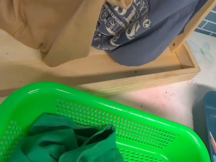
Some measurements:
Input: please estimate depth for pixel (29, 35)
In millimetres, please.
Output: 454 millimetres
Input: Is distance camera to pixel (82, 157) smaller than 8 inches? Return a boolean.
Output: false
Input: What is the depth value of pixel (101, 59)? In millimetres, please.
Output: 497 millimetres
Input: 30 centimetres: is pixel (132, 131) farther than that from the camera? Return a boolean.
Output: true
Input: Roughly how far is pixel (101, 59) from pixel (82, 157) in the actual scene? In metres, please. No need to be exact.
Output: 0.25 metres
